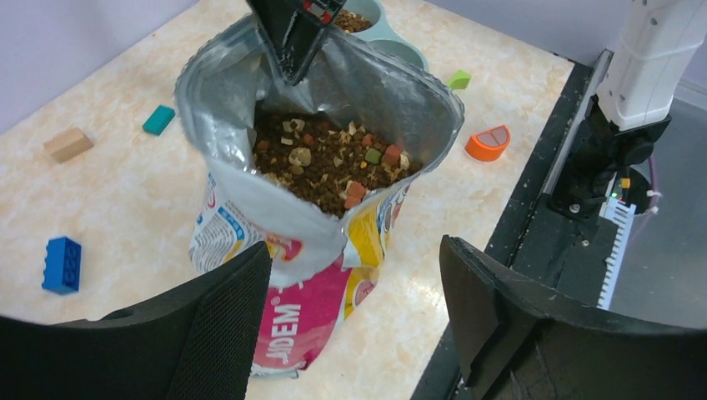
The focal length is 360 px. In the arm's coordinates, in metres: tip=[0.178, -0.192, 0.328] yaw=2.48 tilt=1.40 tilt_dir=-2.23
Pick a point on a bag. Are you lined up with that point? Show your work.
Bag: pixel (362, 87)
Where the gripper would land, going straight down: (354, 352)
Error right in the picture ≈ 0.002 m
Error up in the picture ≈ 0.176 m
Picture right, in the arm's axes = (cos(yaw), sin(yaw)) = (cos(2.48), sin(2.48)) = (-0.789, 0.614)
Picture up, in the arm's axes = (-sin(yaw), cos(yaw)) = (-0.614, -0.789)
Move = error right × picture right + error up × picture up = 0.002 × (-0.789, 0.614) + 0.176 × (-0.614, -0.789) = (-0.110, -0.138) m
Goal = tip + move = (0.178, -0.192) + (-0.110, -0.138) = (0.068, -0.330) m
Length of the move = √((-0.110)² + (-0.138)²) = 0.176 m
Lined up (within 0.02 m)? 0.176 ≥ 0.02, so no
